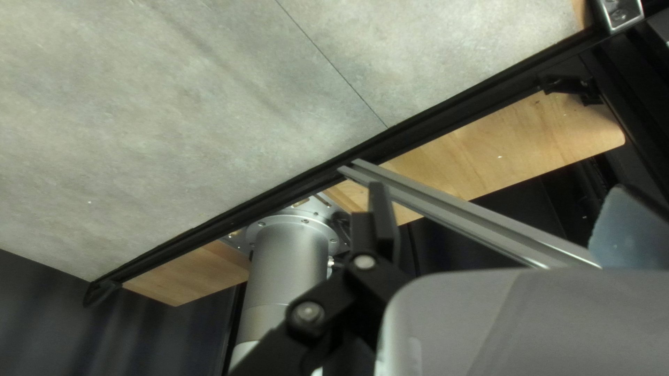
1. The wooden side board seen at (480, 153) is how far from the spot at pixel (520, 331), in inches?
roughly 12.8 in
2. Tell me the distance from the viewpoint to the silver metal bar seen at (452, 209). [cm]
It's about 26.8 cm away.
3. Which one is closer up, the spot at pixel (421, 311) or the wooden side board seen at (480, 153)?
The spot at pixel (421, 311) is closer to the camera.
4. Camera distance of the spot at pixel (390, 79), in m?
0.310 m from the camera.
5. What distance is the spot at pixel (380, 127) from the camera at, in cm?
The camera is 35.2 cm from the spot at pixel (380, 127).
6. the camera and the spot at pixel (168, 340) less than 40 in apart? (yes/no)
Yes
